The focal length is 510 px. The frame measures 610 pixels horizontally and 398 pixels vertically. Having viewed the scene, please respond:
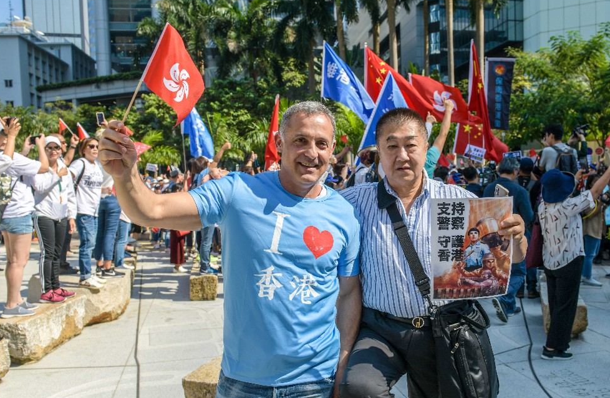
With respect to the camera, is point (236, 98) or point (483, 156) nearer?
point (483, 156)

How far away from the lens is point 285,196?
2207mm

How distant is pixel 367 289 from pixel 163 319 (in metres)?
4.50

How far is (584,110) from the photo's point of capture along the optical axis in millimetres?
16777

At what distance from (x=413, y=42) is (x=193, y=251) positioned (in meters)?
41.8

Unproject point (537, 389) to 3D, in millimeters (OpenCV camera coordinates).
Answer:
(1946, 1596, 4179)

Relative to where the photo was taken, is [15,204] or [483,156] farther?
[483,156]

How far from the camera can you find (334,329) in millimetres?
2312

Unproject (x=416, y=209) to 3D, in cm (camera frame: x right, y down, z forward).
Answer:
(58, 5, 264)

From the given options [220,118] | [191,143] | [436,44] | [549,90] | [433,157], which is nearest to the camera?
[433,157]

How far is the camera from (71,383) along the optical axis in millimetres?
4418

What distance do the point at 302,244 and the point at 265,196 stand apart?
256 millimetres

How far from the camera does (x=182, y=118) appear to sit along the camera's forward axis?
2741mm

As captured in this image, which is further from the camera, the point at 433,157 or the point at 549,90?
the point at 549,90

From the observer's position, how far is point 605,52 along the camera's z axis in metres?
20.4

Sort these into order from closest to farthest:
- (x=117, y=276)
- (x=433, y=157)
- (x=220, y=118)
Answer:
1. (x=433, y=157)
2. (x=117, y=276)
3. (x=220, y=118)

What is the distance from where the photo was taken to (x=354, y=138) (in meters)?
20.9

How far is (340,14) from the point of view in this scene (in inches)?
1191

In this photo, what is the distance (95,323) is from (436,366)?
4.85 metres

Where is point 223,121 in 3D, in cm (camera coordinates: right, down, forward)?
(-492, -471, 3127)

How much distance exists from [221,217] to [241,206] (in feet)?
0.32

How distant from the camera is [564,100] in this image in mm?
17023

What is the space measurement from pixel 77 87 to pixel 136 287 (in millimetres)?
52264
